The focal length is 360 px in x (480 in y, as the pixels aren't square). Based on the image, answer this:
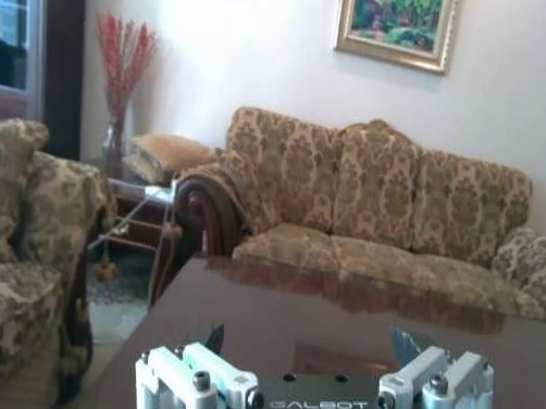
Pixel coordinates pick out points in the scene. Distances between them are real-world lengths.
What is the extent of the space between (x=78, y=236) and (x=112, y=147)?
135.8 cm

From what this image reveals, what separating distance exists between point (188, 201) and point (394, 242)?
4.225 feet

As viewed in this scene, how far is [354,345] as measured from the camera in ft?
2.99

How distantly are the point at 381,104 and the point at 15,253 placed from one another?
217.1 cm

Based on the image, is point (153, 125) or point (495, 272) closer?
point (495, 272)

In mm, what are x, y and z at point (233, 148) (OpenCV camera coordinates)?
(-252, -266, 2252)

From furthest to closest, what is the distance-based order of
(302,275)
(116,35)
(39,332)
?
1. (116,35)
2. (302,275)
3. (39,332)

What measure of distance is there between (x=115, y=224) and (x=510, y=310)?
2.00 meters

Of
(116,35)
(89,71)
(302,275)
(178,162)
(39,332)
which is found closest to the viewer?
(39,332)

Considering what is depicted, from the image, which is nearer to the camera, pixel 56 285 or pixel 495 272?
pixel 56 285

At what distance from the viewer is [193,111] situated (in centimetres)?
258.5

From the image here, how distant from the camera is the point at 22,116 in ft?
7.18

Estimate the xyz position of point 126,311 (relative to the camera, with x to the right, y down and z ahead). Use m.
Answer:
(-0.788, 0.433, 1.916)

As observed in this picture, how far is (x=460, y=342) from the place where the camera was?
102.5cm

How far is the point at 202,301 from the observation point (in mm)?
992

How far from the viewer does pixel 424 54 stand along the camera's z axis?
7.953 feet

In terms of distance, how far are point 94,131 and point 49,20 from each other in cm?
61.8

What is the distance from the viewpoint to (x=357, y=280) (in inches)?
64.90

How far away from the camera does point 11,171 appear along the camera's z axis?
1174 mm

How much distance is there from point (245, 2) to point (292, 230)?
50.11 inches

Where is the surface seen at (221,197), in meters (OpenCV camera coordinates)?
(-0.254, -0.026, 1.740)

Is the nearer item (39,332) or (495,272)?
(39,332)

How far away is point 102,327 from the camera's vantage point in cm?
177.1
